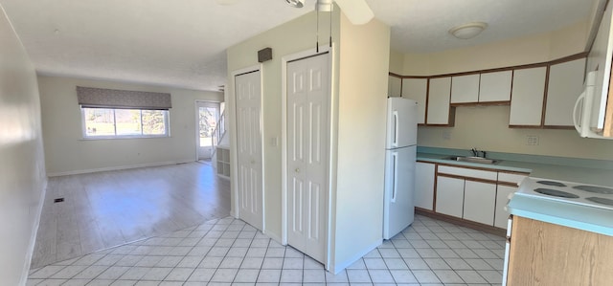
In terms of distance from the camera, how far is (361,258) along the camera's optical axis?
97.1 inches

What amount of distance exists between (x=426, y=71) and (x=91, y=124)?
24.9ft

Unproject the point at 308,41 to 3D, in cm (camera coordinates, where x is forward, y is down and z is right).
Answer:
(227, -93, 2)

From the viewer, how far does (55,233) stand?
116 inches

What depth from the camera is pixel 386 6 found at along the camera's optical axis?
2.06 meters

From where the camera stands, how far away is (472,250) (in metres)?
2.60

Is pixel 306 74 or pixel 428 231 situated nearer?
pixel 306 74

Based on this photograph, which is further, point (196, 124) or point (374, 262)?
point (196, 124)

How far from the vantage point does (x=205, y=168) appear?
6.80m

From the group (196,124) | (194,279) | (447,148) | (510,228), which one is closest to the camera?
(510,228)

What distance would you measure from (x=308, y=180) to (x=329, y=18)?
1.45 metres

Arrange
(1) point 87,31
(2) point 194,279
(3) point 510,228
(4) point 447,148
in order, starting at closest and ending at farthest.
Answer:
(3) point 510,228, (2) point 194,279, (1) point 87,31, (4) point 447,148

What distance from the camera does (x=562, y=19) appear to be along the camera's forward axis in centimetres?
237

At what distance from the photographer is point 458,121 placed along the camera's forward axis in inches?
141

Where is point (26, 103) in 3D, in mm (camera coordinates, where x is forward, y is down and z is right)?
(3150, -496, -3541)

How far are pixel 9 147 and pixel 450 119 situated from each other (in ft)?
15.2

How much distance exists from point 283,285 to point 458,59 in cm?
344

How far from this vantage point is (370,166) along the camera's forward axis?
2.51 metres

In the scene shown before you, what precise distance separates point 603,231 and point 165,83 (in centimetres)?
764

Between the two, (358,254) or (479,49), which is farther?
(479,49)

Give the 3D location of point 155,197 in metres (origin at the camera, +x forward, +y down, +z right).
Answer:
(4.30, 0.94, -2.60)

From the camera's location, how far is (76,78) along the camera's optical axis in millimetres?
5824

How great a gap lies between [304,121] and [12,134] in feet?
8.40
